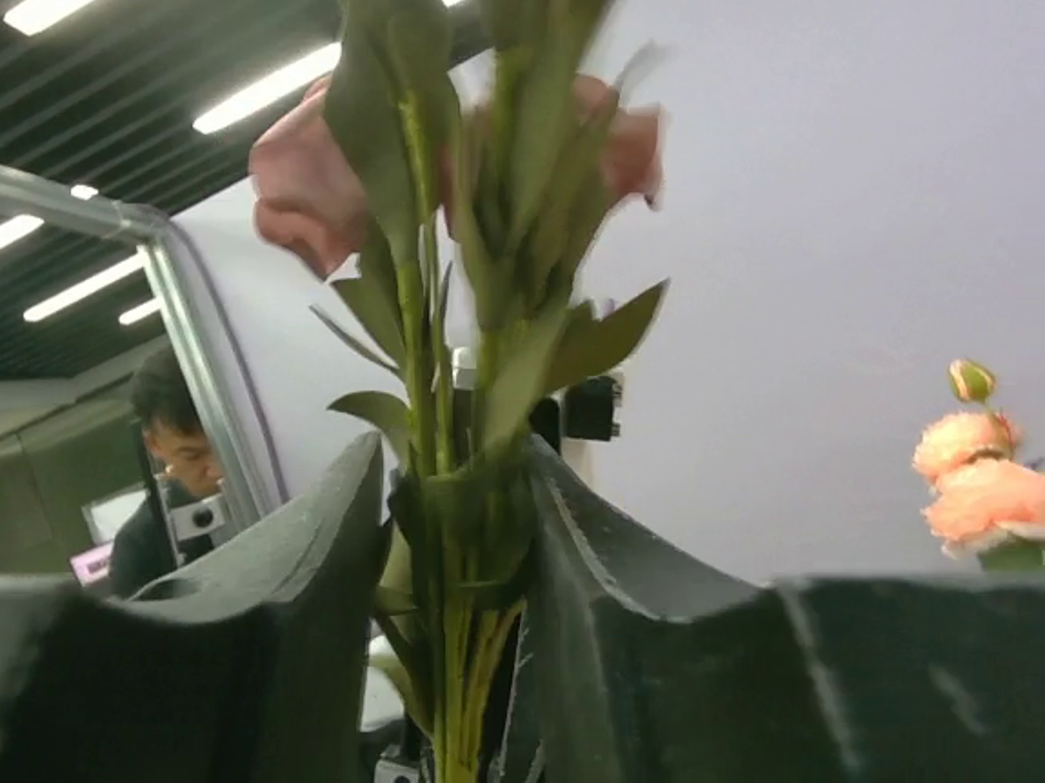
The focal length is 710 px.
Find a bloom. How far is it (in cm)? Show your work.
Location: (958, 438)
Opposite edges: (913, 460), (1011, 423)
Apparent size = √((1011 - 913)² + (460 - 423)²) = 105 px
Real size ≈ 7.0 cm
Distance from the camera = focal length × real size / apparent size = 710 × 7.0 / 105 = 47.3 cm
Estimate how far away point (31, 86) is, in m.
2.105
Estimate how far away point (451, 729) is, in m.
0.138
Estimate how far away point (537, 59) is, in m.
0.114
